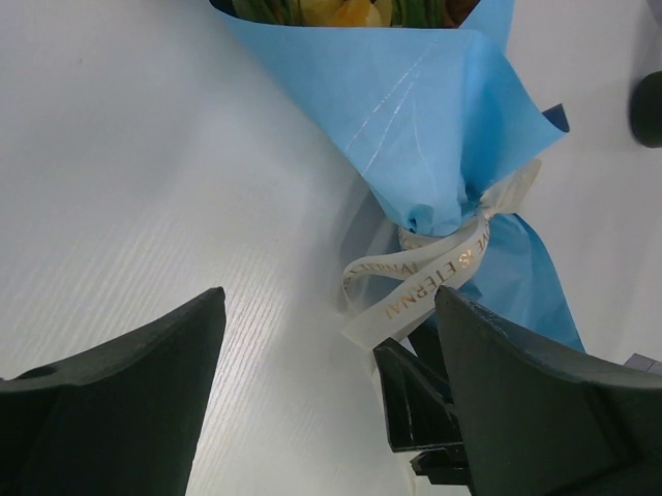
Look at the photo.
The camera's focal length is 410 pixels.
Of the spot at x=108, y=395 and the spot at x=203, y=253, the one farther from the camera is the spot at x=203, y=253.
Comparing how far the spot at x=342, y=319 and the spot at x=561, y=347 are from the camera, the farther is the spot at x=342, y=319.
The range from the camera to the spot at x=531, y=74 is 392mm.
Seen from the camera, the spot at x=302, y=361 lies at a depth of 292mm.
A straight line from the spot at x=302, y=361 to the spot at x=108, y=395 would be 229mm long.
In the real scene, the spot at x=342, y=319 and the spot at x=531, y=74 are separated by 309mm, point to point.
